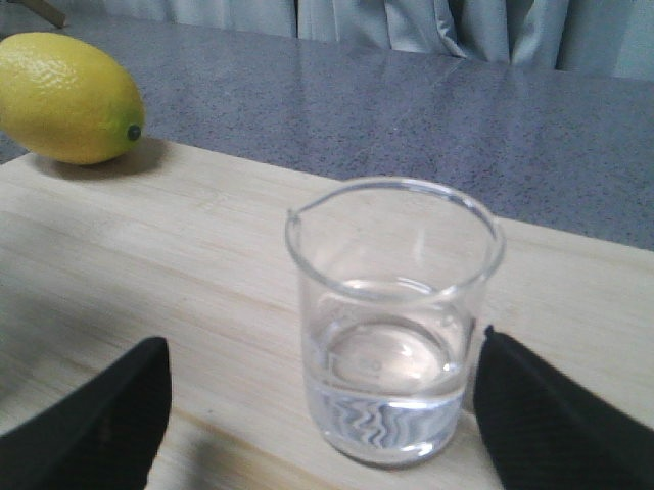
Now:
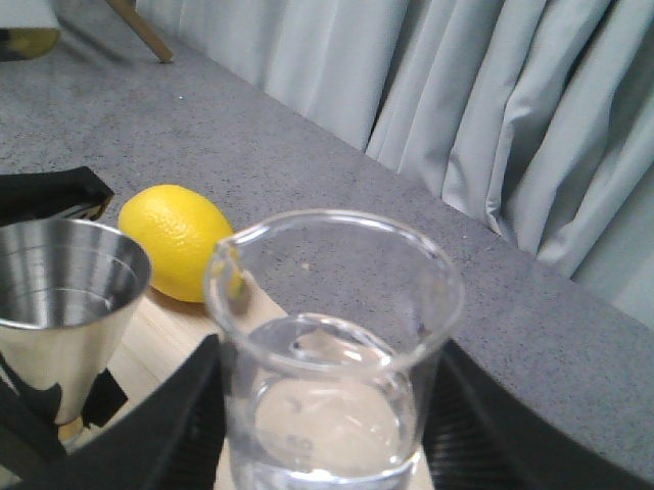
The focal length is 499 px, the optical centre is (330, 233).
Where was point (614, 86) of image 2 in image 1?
out of view
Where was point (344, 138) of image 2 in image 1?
[270, 31]
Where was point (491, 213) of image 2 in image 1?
[446, 35]
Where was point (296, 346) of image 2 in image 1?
out of view
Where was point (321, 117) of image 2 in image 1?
[239, 21]
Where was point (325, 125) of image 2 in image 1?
[246, 27]
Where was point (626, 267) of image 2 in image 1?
[611, 32]
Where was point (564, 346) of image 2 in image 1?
[567, 116]
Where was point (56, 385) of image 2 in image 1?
out of view
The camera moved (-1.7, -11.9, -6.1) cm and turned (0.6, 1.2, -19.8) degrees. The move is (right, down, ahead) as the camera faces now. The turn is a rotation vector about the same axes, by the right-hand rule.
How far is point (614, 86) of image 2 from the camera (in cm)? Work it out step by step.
In image 1: out of view, so can't triangulate
Depth by eye ≈ 44.3 cm
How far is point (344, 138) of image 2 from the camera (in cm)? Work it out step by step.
In image 1: (270, 31)
Lens distortion: small
Without the rotation = (270, 31) rotated by (-0.6, -1.2, 19.8) degrees = (331, 27)
Disparity in y = 27 - 138 = -111 px
Pixels from centre = 27 - 233 = -206 px
Depth = (focal length × move down - pixels from centre × move ahead) / disparity = (499 × (-11.9) - (-206) × (-6.1)) / (-111) = (-5938.1 - 1256.6) / (-111) = -7194.7 / (-111) = 64.8 cm
